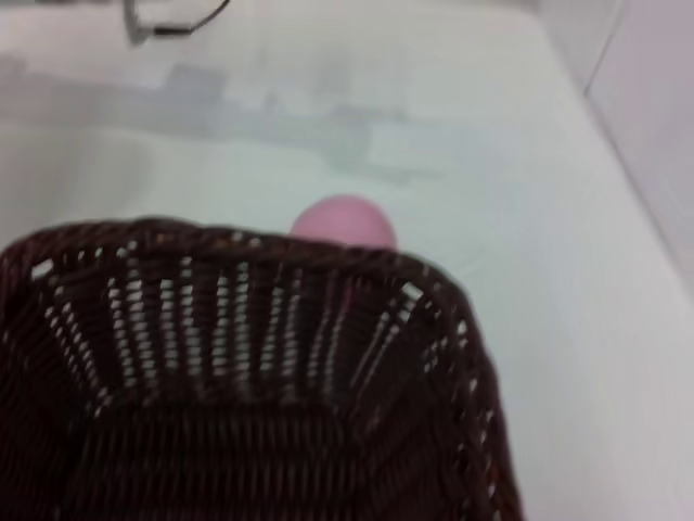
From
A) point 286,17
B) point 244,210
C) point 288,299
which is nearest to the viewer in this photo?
point 288,299

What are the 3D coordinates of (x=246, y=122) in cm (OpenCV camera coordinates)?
(-9.1, -11.9, 55.8)

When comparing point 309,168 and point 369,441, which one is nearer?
point 369,441

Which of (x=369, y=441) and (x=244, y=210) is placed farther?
(x=244, y=210)

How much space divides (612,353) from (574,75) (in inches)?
13.72

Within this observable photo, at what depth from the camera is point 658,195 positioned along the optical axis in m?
0.509

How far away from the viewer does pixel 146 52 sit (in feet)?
2.009

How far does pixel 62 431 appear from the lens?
0.320 m

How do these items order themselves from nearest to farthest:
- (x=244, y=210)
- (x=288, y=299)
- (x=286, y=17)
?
(x=288, y=299), (x=244, y=210), (x=286, y=17)

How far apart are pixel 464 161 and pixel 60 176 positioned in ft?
1.035

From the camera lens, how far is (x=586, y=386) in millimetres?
402

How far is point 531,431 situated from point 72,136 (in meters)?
0.399

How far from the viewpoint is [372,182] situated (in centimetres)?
52.1

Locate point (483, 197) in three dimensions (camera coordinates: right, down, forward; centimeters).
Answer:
(10.2, -5.2, 52.2)

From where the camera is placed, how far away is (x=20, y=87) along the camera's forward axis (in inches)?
21.64

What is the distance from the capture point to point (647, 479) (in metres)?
0.363

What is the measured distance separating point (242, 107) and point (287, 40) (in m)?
0.129

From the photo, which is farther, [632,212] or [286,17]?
[286,17]

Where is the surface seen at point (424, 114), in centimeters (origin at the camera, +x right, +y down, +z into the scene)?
(6.4, -13.4, 59.6)

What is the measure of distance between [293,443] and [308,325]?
64mm

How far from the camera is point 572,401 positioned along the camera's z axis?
0.394 m

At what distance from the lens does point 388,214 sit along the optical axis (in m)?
0.496

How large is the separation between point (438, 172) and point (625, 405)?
0.767 ft
